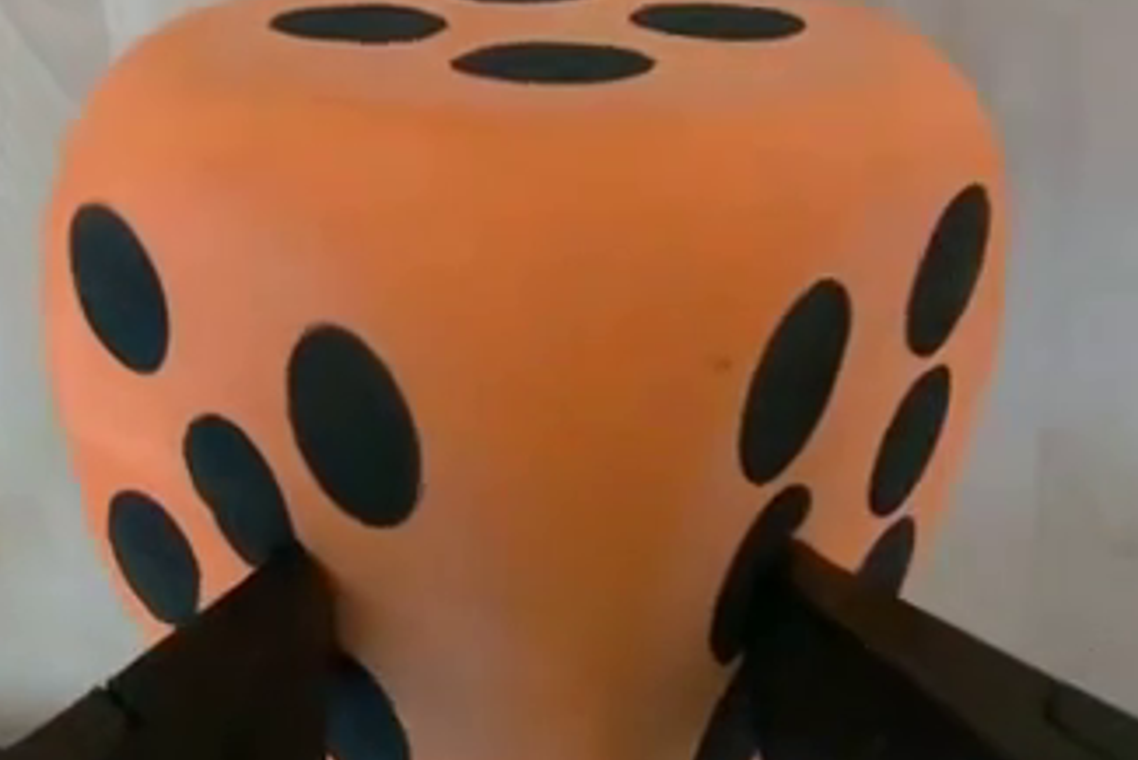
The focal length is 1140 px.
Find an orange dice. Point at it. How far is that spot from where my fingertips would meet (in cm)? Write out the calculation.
Where the fingertips would meet: at (531, 584), depth ≈ 10.9 cm
Orange dice: at (523, 243), depth ≈ 8.2 cm
Forward = object depth - fingertip depth = 8.2 - 10.9 = -2.7 cm
Right of the fingertips ≈ -0.3 cm
Down from the fingertips ≈ -2.9 cm
Total distance = √(forward² + right² + down²) = √((-2.7)² + (-0.3)² + (-2.9)²) = 4.0 cm
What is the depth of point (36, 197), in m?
0.203
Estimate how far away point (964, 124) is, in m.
0.105
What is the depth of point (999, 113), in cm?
15.1
